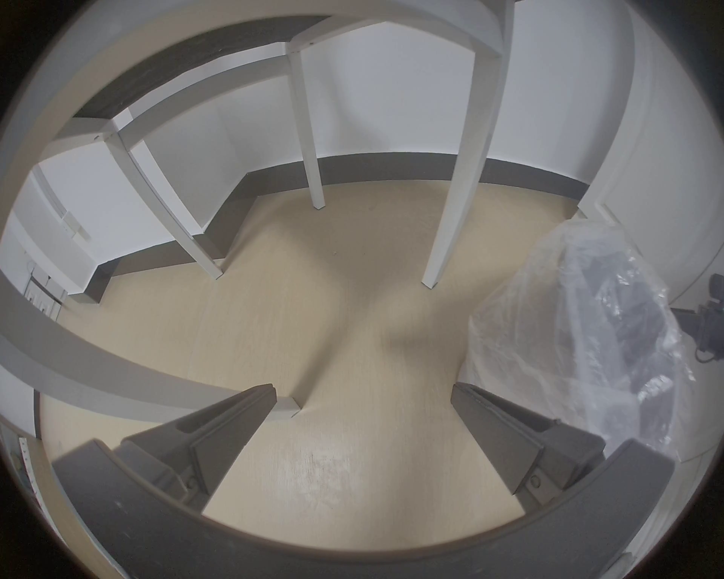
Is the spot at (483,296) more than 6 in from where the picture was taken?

yep

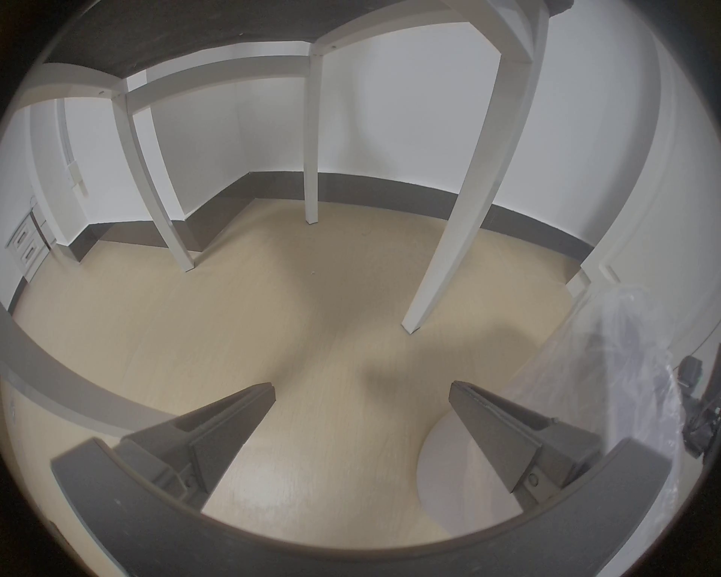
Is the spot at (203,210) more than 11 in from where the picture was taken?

yep

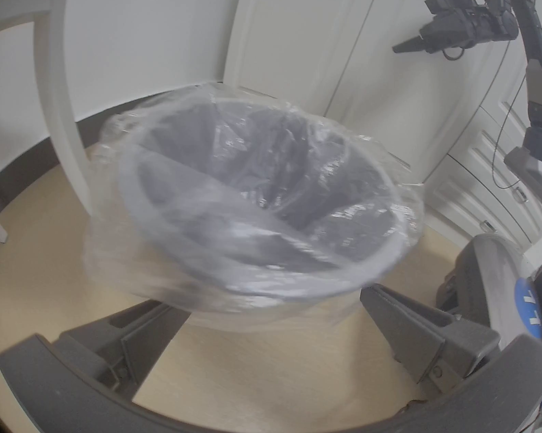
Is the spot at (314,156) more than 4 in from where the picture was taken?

yep

